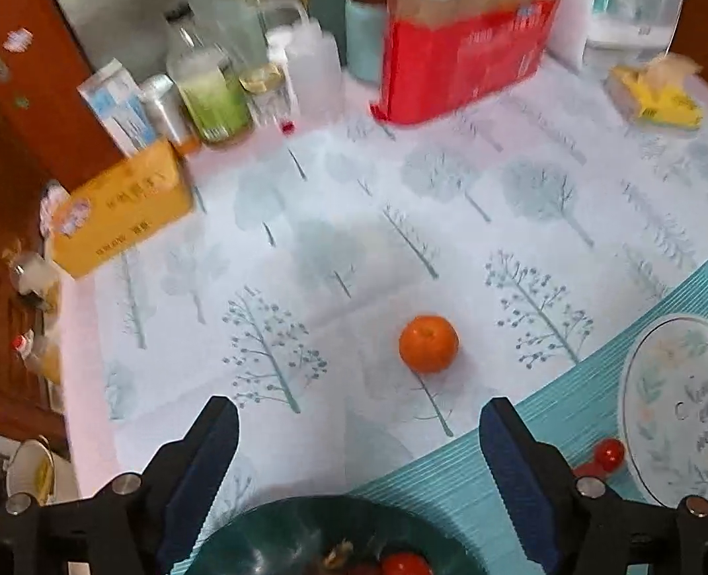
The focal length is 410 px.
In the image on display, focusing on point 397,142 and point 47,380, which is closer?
point 397,142

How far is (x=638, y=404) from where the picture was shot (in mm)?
278

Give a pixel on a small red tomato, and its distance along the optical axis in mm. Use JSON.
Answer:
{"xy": [611, 453], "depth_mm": 244}

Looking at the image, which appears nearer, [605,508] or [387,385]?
[605,508]

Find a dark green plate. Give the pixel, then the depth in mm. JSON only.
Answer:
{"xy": [198, 571], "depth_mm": 231}

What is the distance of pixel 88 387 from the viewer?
0.340 metres

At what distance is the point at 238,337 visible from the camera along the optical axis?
0.351 metres

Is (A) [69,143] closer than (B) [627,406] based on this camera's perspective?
No

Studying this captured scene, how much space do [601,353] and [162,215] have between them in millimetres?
466

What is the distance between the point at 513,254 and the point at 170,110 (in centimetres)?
41.8

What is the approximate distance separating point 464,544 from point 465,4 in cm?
48.3

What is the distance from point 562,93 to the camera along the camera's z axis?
1.588ft

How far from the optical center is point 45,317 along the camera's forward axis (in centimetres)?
127.5

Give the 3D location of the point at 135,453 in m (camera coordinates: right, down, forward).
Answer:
(-0.197, 0.147, 0.305)

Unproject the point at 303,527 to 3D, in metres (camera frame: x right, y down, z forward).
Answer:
(-0.036, 0.170, 0.251)

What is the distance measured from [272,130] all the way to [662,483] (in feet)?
1.888

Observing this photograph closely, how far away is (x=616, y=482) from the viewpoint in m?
0.250

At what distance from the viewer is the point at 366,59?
1.584 ft

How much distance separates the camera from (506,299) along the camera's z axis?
341 millimetres
